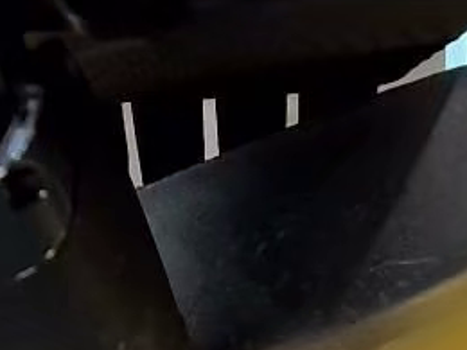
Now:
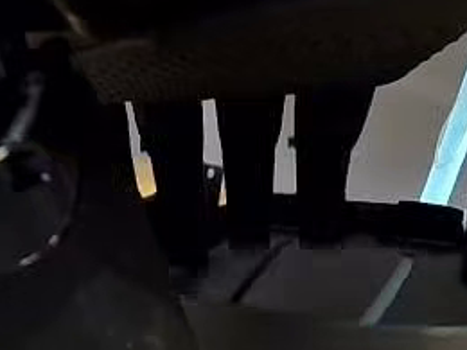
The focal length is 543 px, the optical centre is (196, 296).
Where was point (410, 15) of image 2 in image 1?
on the gripper
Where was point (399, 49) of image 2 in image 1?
on the gripper
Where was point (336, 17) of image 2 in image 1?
on the gripper
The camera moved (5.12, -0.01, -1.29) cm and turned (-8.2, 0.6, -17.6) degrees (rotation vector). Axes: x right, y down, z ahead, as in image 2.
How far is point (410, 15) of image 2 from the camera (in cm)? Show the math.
In image 1: it moves with the camera, so can't triangulate
Depth ≈ 5.4 cm
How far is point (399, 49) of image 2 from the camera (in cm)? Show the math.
In image 1: it moves with the camera, so can't triangulate
Depth ≈ 6.2 cm
